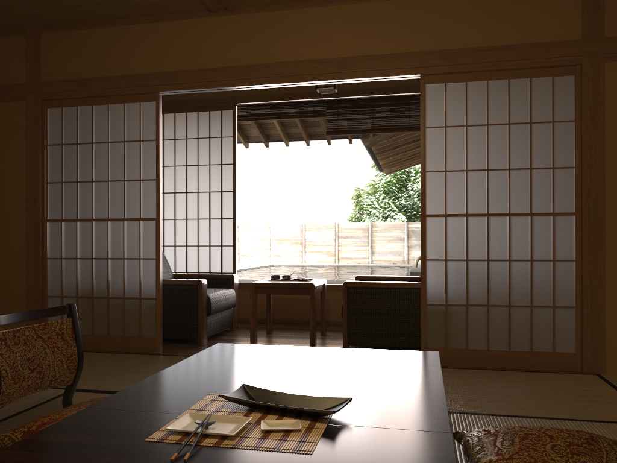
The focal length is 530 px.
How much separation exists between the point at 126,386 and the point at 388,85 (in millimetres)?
3705

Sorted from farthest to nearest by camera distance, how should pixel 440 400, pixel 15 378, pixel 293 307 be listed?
pixel 293 307 → pixel 15 378 → pixel 440 400

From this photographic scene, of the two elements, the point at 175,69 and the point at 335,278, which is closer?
the point at 175,69

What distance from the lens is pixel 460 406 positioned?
2.67 metres

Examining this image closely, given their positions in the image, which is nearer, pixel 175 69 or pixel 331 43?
pixel 331 43

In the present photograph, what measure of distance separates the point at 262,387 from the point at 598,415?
5.81 feet

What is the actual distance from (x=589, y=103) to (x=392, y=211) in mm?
12152

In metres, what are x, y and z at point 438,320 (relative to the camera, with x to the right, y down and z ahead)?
(1.50, 0.90, 6.18)

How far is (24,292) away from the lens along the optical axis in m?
4.18

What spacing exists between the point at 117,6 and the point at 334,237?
26.7 ft

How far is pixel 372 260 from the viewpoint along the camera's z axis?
11373 millimetres

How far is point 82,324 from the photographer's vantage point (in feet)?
23.6

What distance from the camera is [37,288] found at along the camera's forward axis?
4.15 meters

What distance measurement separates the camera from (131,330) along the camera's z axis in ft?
22.4

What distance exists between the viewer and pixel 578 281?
3.37m

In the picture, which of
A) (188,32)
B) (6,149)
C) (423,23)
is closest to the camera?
(423,23)

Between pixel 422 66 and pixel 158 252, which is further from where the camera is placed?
pixel 158 252

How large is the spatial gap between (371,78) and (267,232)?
8384 mm

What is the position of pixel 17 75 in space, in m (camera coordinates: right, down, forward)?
(-2.29, -1.31, 4.20)

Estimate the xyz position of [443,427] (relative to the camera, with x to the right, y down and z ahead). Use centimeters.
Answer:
(34, 46, 134)

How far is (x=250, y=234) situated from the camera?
11936mm

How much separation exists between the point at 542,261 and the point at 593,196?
3.48 metres

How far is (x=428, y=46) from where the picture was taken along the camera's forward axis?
3.54 m
